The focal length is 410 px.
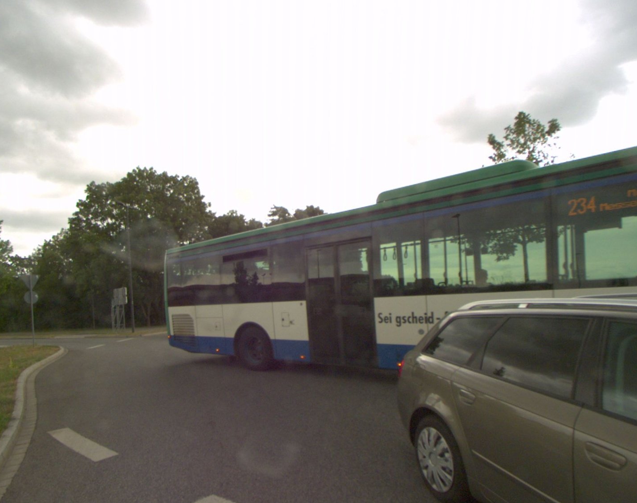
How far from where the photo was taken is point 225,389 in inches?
282

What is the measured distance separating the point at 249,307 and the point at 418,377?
537 cm

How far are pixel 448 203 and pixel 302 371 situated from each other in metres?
4.71

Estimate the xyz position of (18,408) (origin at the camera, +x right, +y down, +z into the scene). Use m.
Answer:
(-5.05, 2.60, 5.83)

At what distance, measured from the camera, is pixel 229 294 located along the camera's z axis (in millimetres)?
8919

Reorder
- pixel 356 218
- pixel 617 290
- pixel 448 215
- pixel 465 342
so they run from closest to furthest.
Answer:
1. pixel 465 342
2. pixel 617 290
3. pixel 448 215
4. pixel 356 218

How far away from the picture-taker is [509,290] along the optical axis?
5.64 metres

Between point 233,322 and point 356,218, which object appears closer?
point 356,218

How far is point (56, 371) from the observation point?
32.5ft

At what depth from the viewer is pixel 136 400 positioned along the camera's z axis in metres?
6.53

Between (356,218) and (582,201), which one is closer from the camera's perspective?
(582,201)

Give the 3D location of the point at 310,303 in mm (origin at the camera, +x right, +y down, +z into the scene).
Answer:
(-214, 1051, 8101)

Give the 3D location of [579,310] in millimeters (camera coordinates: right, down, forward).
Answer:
(2895, 716, 5076)

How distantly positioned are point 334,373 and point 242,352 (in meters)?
1.99

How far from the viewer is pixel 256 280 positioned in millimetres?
9137

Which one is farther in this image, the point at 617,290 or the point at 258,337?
the point at 258,337

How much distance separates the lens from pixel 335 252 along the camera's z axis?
7.06 metres

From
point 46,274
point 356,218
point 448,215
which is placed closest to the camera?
point 448,215

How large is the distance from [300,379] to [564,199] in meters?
5.07

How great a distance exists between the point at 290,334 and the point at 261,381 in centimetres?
121

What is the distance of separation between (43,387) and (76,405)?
248cm

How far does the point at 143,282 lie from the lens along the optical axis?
37598 mm

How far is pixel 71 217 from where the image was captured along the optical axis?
39816 millimetres
